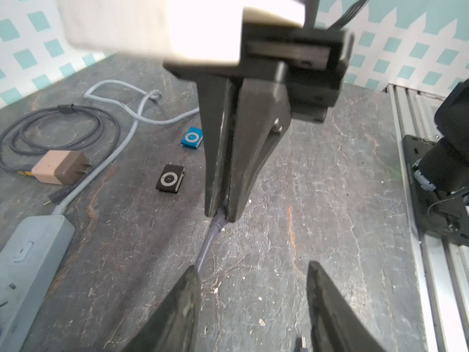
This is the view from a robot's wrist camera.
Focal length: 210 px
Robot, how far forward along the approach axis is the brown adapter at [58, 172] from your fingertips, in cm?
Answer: ~17.6 centimetres
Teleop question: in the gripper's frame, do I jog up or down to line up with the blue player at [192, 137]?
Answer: Down
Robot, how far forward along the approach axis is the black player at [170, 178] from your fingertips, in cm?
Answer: ~19.3 centimetres
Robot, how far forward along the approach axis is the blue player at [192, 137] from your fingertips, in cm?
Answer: ~27.2 centimetres
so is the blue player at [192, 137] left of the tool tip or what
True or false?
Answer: True
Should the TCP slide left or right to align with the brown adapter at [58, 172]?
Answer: Left
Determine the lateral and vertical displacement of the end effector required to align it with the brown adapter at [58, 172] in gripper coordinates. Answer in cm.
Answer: Left 25.3 centimetres, then down 5.1 centimetres
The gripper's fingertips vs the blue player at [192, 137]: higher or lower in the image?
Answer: Lower
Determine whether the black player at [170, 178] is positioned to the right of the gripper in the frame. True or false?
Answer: False
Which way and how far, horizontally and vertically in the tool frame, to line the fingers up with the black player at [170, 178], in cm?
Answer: Left 11.5 centimetres, then down 7.0 centimetres
